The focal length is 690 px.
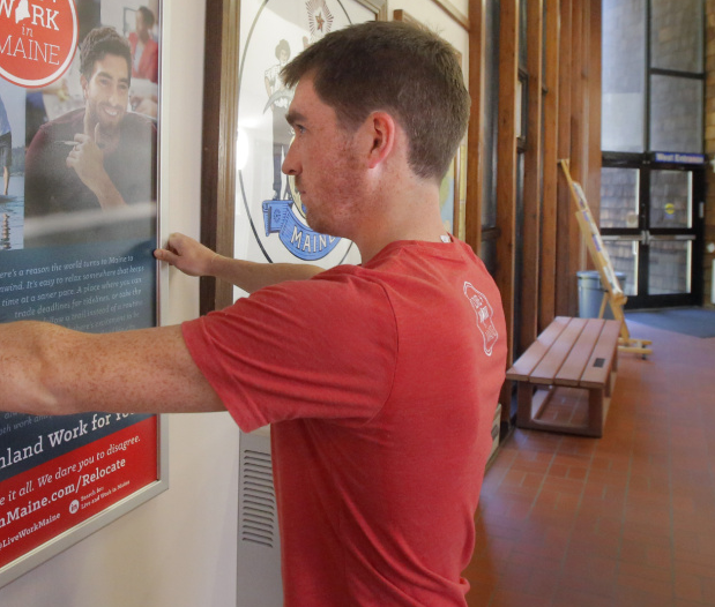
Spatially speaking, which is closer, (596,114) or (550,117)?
(550,117)

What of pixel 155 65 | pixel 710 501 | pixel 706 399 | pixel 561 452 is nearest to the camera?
pixel 155 65

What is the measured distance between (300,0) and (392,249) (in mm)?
1317

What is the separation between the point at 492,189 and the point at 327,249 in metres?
3.07

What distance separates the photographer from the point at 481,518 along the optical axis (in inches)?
151

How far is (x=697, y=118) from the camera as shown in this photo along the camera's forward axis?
11.1 metres

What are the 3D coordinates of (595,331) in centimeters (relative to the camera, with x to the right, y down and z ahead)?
(206, 22, 641)

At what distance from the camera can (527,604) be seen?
308 cm

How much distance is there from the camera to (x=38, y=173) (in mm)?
1139

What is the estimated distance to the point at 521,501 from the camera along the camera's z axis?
4.06 metres

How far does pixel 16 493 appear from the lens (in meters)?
1.17

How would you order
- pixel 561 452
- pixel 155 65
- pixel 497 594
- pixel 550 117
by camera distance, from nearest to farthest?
1. pixel 155 65
2. pixel 497 594
3. pixel 561 452
4. pixel 550 117

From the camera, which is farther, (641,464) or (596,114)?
(596,114)

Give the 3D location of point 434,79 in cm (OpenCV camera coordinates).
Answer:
(13, -39, 118)

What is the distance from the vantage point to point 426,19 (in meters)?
3.47

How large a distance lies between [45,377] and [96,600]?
826mm

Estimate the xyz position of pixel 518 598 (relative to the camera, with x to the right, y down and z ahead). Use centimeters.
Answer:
(65, 122, 312)

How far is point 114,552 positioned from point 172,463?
0.25 metres

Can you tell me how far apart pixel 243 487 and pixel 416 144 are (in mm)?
1153

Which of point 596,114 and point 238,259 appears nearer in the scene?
point 238,259

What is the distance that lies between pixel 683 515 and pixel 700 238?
27.6ft

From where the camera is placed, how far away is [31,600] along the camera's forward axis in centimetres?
125

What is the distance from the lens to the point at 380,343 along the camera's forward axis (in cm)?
92
